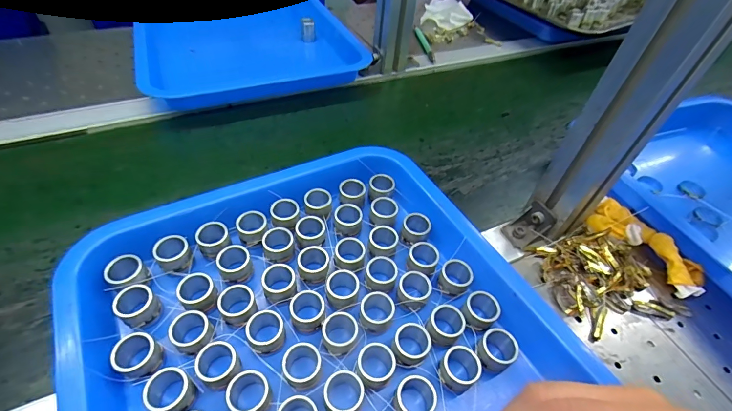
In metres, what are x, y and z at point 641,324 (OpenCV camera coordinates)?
(0.228, 0.099, 0.297)

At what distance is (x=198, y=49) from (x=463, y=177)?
0.44 m

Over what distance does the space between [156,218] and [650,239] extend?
1.455 ft

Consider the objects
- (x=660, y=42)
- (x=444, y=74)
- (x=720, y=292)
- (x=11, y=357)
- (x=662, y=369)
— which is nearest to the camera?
(x=660, y=42)

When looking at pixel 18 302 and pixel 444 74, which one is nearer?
pixel 18 302

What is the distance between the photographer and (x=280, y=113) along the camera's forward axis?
1.510 ft

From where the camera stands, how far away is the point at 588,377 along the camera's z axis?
0.765 feet

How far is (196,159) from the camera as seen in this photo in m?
0.39

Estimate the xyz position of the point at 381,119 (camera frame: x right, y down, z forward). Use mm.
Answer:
(20, -113, 473)

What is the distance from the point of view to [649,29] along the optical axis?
0.734 feet

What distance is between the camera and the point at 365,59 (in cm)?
49.2

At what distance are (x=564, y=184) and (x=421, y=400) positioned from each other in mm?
212

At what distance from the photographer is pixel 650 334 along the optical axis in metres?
0.29

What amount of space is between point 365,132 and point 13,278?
35.8 cm

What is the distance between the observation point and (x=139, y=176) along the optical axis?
0.37m

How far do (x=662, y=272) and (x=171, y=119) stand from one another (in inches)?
21.44

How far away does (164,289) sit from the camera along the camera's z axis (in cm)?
27.5

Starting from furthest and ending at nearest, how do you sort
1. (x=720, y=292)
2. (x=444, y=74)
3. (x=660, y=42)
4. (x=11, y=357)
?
(x=444, y=74) → (x=720, y=292) → (x=11, y=357) → (x=660, y=42)

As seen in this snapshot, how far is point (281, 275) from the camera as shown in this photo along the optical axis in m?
0.29

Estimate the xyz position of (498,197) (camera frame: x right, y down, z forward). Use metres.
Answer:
(0.145, -0.008, 0.393)

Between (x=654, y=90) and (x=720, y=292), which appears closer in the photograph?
(x=654, y=90)

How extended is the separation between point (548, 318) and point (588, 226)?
0.14 m

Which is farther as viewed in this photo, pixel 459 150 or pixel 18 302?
pixel 459 150
